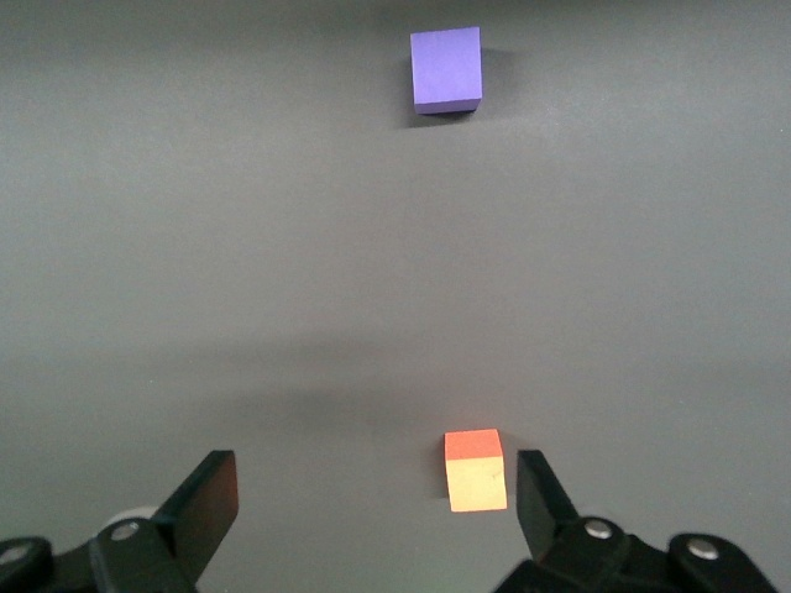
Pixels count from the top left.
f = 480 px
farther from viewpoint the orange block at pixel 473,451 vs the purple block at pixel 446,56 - the orange block
